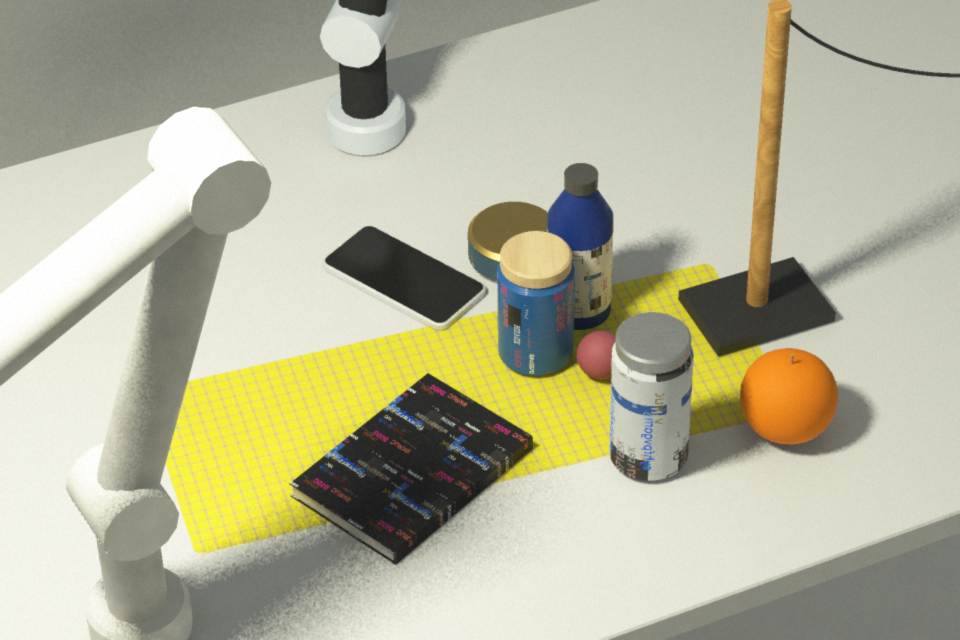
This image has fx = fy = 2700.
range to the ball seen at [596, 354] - 7.8 ft
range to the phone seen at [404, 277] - 8.1 ft
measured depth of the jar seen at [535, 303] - 7.6 ft
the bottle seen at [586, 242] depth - 7.8 ft
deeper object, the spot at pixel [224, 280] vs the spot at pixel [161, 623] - the spot at pixel [224, 280]
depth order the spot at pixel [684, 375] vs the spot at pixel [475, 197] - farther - the spot at pixel [475, 197]
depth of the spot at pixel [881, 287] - 8.1 ft
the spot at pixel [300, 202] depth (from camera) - 8.5 ft
